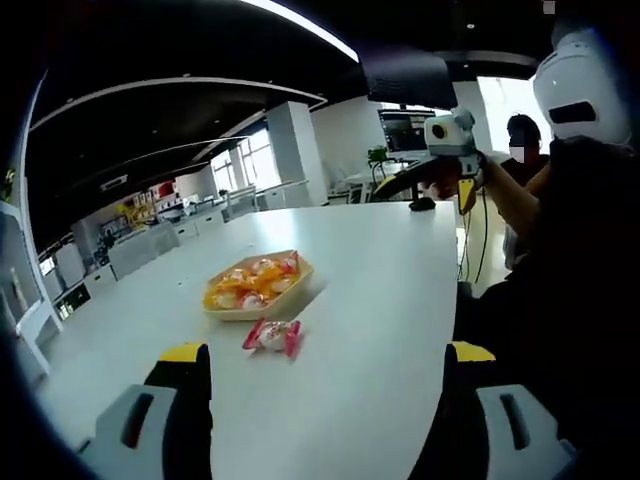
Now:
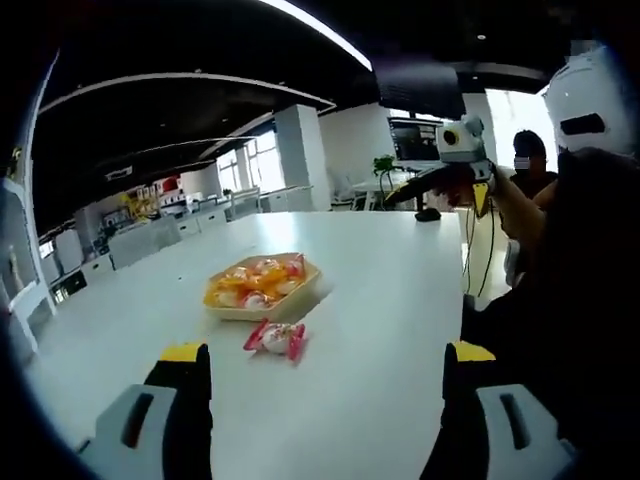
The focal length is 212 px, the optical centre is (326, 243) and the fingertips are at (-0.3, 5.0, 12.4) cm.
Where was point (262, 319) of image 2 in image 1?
[258, 318]
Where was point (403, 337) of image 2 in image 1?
[397, 330]
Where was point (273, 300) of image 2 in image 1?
[269, 299]
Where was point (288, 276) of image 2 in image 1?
[283, 274]
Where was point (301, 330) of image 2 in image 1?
[296, 327]
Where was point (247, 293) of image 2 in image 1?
[244, 294]
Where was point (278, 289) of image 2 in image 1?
[273, 287]
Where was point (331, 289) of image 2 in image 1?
[325, 285]
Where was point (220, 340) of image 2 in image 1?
[220, 341]
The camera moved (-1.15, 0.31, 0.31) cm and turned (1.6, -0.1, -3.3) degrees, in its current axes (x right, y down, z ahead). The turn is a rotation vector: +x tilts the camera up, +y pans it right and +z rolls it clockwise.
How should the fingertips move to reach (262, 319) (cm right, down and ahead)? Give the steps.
Match in image 1: (258, 318)
Lens distortion: small
Without the rotation = (258, 318) rotated by (-1.6, 0.1, 3.3) degrees = (253, 321)
Shift in x = 253 - 262 = -9 px, too small to triangulate
Depth: about 26.2 cm
Right of the camera: about -8.7 cm
Down from the camera: about 10.2 cm
From the fingertips = (right, down, depth) - fingertips = (-8.7, 10.2, 26.2) - (-0.3, 5.0, 12.4) = (-8.4, 5.2, 13.8) cm
If I closed now, would that point be between the fingertips? no
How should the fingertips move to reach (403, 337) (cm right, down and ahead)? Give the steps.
Match in image 1: (397, 330)
Lens distortion: too large to triangulate
Depth: about 21.3 cm
Right of the camera: about 8.7 cm
Down from the camera: about 10.7 cm
From the fingertips = (right, down, depth) - fingertips = (8.7, 10.7, 21.3) - (-0.3, 5.0, 12.4) = (9.0, 5.7, 8.9) cm
If I closed now, would that point be between the fingertips? no
